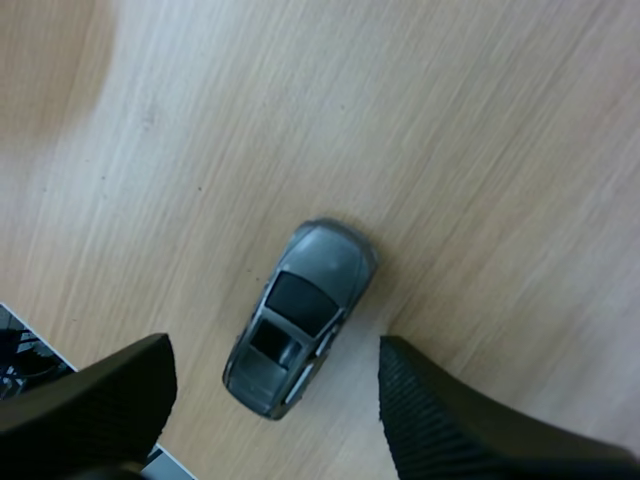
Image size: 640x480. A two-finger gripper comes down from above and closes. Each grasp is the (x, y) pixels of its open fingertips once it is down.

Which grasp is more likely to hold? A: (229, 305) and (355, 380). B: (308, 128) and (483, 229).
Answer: A

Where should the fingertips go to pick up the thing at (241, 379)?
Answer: [[237, 273], [371, 363]]

